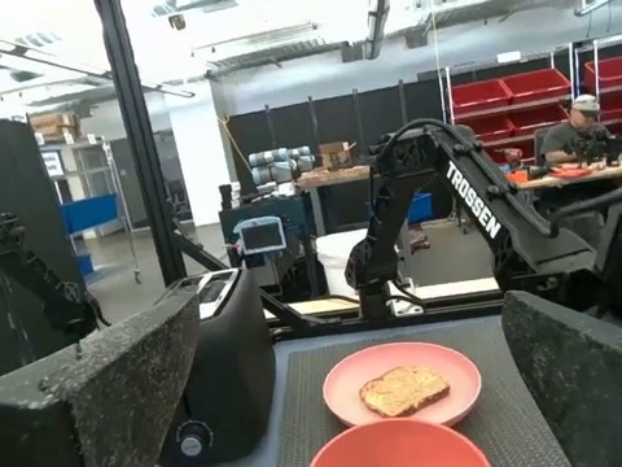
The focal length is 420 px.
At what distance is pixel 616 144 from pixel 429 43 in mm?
2440

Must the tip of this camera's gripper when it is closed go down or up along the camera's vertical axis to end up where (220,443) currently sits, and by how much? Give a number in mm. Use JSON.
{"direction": "down", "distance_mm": 213}

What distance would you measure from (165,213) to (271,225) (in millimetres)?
1969

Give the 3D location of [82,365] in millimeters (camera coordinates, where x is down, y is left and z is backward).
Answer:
(21, 36, -65)

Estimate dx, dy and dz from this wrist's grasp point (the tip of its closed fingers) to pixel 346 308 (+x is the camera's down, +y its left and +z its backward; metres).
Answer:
(0.127, -0.060, -0.710)

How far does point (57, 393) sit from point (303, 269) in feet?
9.985

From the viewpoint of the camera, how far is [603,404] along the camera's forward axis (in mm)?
74

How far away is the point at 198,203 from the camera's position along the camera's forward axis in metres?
5.118

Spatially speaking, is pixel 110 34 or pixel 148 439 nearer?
pixel 148 439

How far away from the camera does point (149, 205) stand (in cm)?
71.7

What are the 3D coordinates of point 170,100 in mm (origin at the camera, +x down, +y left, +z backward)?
(-1583, 1679, -4961)

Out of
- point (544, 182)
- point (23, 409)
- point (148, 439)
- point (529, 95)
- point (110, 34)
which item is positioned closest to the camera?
point (23, 409)

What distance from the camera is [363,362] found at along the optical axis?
0.590m

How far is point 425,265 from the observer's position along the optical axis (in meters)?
3.250

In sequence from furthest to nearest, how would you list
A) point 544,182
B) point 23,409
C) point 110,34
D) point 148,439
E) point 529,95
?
point 529,95 > point 544,182 > point 110,34 > point 148,439 > point 23,409

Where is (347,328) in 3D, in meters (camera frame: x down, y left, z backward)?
(0.169, -0.065, -0.739)

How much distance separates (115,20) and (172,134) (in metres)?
4.644

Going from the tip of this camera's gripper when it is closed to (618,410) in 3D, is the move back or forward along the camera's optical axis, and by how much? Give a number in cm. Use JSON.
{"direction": "back", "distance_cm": 3.9}

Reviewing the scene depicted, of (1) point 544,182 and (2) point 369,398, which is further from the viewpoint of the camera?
(1) point 544,182

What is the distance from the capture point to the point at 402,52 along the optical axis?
15.042ft

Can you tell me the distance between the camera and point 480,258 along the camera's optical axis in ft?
10.508

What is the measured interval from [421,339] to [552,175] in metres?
2.514

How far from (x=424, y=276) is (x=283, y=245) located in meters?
1.068

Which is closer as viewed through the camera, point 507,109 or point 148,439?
point 148,439

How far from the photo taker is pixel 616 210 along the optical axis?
27.1 centimetres

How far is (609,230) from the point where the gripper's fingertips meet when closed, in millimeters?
249

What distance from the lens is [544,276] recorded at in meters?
0.313
